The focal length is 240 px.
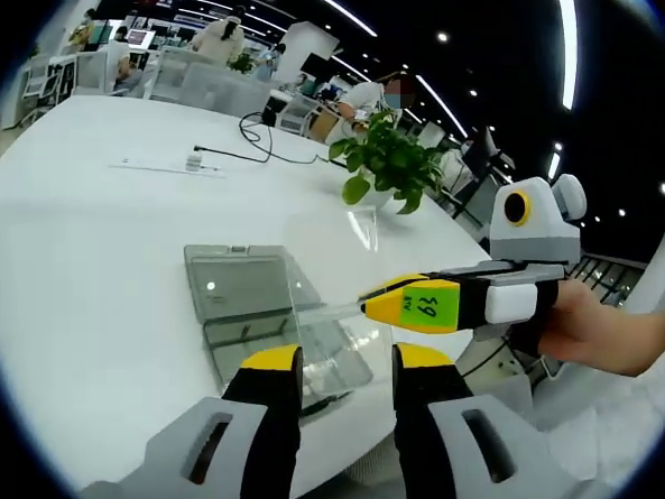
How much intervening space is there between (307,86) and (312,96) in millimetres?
203

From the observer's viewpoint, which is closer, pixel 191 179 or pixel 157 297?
pixel 157 297

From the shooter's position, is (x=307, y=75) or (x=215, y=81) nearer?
(x=215, y=81)

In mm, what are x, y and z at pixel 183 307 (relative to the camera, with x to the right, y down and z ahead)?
(-179, 71, 237)

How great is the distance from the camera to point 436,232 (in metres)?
1.082

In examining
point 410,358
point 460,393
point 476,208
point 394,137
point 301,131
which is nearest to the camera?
point 460,393

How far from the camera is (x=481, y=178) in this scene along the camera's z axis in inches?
68.90

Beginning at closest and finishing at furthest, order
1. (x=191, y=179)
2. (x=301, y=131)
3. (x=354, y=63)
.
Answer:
(x=191, y=179) → (x=301, y=131) → (x=354, y=63)

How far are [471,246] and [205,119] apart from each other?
63.48 inches

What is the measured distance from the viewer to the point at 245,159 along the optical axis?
614mm

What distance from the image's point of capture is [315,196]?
2.153ft

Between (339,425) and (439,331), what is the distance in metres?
0.206

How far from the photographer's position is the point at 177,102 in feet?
2.429

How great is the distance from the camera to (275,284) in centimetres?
31.5

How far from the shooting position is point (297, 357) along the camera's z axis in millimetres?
100

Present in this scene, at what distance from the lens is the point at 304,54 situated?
13.086ft

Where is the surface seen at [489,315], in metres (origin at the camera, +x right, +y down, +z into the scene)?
(0.082, 0.036, 0.102)

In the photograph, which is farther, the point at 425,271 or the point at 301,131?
the point at 301,131

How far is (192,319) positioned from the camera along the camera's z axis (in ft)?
0.769

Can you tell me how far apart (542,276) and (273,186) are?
1.911 ft

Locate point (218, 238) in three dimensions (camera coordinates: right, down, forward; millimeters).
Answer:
(-186, -17, 352)

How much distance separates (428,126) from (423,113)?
359mm

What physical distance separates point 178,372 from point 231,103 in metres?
1.142
